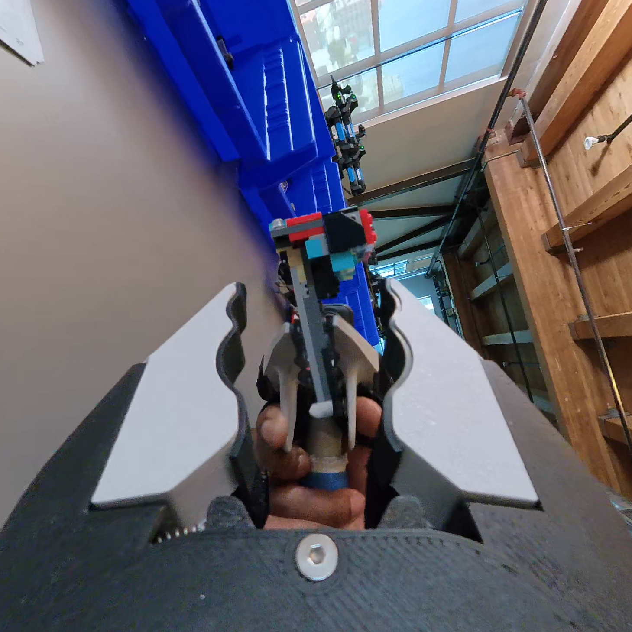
the depth at point x=55, y=250 in centimeters? Round it. Format: JSON
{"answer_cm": 16}

From the camera, how far is point x=105, y=325 in centimeters? Round it. Format: JSON
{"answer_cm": 18}

the depth at point x=429, y=87 in centimeters? Round it. Format: JSON
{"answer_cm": 400}

When you look at this picture and think about how far things are from the camera, which would you say is nearer, point x=604, y=321 or point x=275, y=441? Format: JSON
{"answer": "point x=275, y=441"}

How far away does point x=430, y=527 sit from the point where this was shot in centimeters? Round it. Format: JSON
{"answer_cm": 7}

distance from camera to point x=240, y=65 in centimeters? Round it. Format: JSON
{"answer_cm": 50}

Could you work out the distance between point x=105, y=325 and point x=240, y=65 in centimeters? Round it. Format: JSON
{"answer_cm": 48}

